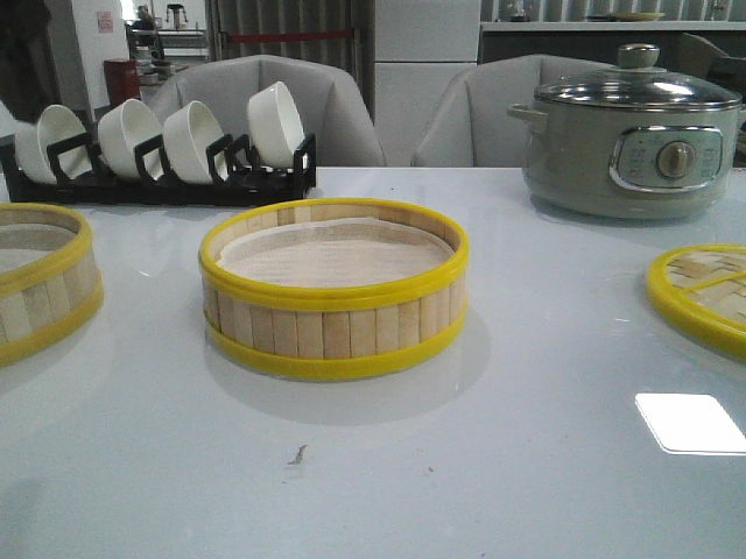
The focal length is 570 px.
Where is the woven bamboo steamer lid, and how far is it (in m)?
(701, 288), 0.474 m
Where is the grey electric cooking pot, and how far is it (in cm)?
(637, 140), 62.8 cm
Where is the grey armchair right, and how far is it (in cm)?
(473, 119), 108.0 cm
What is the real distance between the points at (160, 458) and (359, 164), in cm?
72.9
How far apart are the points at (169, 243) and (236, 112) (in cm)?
51.5
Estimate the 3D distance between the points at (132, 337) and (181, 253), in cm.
17.9
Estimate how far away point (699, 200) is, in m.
0.66
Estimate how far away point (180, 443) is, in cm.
34.9
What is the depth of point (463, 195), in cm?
82.6
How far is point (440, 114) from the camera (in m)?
1.06
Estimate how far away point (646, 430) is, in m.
0.36
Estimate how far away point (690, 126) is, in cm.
62.5
